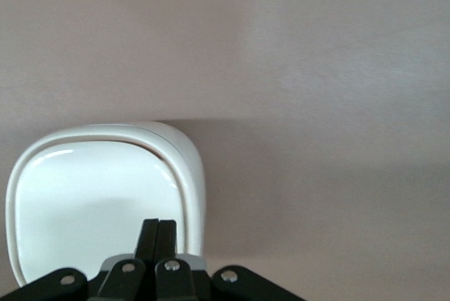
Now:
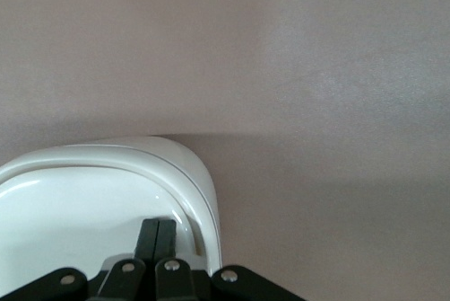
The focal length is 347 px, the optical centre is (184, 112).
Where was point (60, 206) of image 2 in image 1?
[82, 167]
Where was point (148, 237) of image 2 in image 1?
on the gripper
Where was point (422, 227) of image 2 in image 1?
[374, 192]
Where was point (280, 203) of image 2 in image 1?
[257, 175]
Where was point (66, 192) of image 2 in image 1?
[86, 157]
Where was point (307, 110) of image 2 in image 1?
[278, 98]
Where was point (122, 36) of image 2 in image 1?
[124, 39]
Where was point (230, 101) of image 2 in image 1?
[215, 91]
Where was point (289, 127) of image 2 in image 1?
[263, 112]
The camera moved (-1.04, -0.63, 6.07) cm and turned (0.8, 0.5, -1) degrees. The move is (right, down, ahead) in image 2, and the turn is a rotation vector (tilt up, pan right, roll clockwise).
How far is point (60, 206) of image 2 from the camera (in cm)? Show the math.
In image 1: (82, 167)
Lens distortion: small
With the camera's turn undone = (82, 167) rotated by (-0.8, -0.5, 1) degrees = (77, 170)
Shift in y = 170 - 206 = -36 px
Pixels from centre = 170 - 112 = 58 px
Depth = (focal length × move down - pixels from centre × move ahead) / shift = (347 × (-0.63) - 58 × 6.07) / (-36) = (-218.61 - 352.06) / (-36) = -570.67 / (-36) = 15.9 cm
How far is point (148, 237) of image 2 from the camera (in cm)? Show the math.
In image 1: it moves with the camera, so can't triangulate
Depth ≈ 13.4 cm
